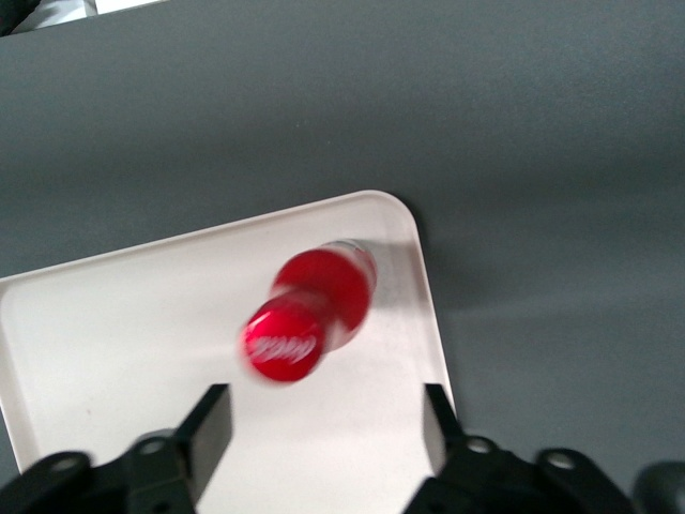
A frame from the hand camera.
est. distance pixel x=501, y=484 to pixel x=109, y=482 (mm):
90
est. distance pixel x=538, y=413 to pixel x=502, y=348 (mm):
59
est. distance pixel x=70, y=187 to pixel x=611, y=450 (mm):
471
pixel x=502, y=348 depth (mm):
312
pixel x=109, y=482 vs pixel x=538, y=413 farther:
pixel x=538, y=413
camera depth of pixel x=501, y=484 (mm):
90
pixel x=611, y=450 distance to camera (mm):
311
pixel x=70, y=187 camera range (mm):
329
